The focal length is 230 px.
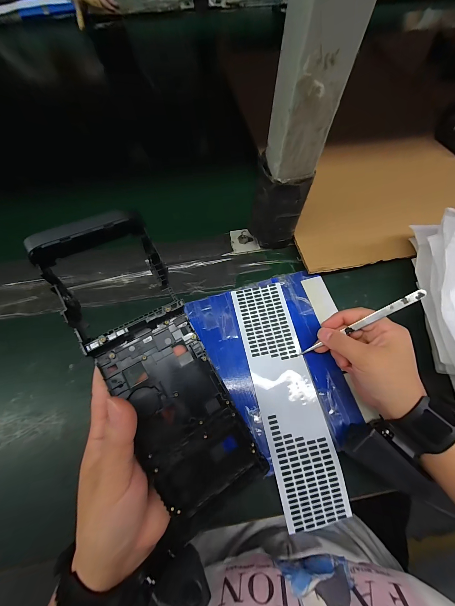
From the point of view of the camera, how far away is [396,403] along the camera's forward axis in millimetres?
205

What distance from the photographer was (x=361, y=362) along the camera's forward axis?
0.217m

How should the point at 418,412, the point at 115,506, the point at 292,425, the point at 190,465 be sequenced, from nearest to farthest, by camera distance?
the point at 115,506
the point at 190,465
the point at 418,412
the point at 292,425

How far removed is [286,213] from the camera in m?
0.275

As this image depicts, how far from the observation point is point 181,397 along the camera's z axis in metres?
0.182

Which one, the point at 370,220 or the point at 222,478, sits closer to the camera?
the point at 222,478

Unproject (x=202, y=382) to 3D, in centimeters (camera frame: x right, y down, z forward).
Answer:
(-2.0, 6.3, 18.7)

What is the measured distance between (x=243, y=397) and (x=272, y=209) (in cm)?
21.7

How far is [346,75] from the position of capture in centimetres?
16.5

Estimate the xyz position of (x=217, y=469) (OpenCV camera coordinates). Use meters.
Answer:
(-0.007, 0.125, 0.176)

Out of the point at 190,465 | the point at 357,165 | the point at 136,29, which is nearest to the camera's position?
the point at 190,465

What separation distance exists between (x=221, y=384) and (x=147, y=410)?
0.058 meters

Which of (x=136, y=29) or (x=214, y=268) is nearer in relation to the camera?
(x=214, y=268)

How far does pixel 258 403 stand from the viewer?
256 mm

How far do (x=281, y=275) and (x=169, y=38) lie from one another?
84.9 centimetres

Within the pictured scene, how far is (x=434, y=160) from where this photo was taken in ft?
1.375

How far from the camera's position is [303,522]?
0.228 metres

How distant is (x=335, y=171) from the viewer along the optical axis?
503mm

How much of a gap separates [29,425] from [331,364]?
0.348 m

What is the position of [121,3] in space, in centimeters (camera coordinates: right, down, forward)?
(-30.3, -85.8, 67.2)

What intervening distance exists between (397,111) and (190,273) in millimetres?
540

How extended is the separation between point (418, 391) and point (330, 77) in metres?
0.261

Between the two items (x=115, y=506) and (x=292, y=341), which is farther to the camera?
(x=292, y=341)
